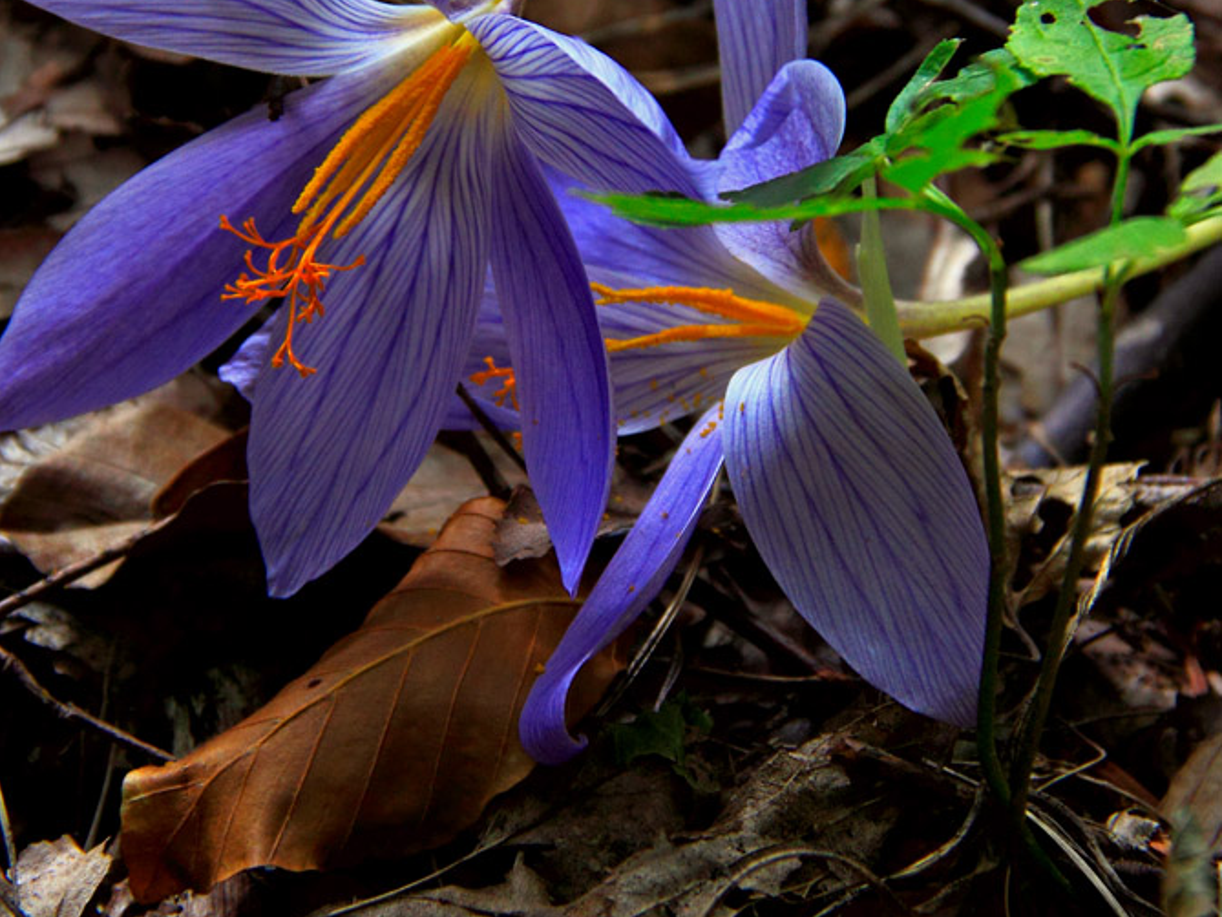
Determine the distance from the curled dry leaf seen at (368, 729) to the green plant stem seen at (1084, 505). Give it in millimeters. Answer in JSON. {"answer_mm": 76}
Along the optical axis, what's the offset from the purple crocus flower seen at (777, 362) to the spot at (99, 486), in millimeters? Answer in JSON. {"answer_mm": 38}
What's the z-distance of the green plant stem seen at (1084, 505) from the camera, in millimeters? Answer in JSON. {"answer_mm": 165}
